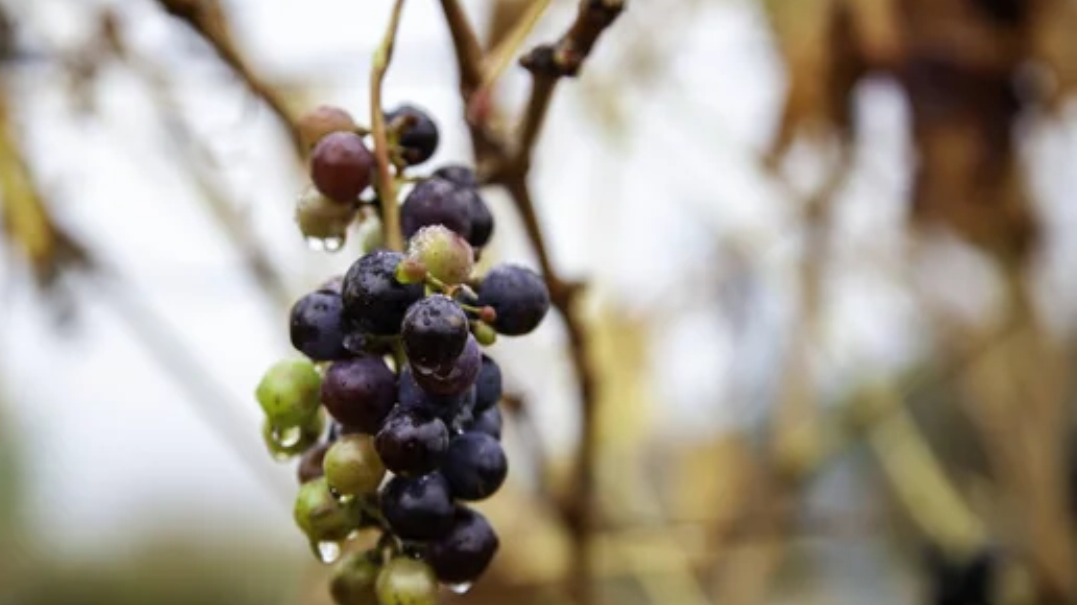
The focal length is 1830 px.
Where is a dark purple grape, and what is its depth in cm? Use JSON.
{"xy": [376, 295], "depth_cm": 29.6}
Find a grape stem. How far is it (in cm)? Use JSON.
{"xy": [376, 107], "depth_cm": 31.3}
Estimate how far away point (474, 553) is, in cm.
31.0
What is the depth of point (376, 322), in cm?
30.0
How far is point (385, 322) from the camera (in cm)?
30.0
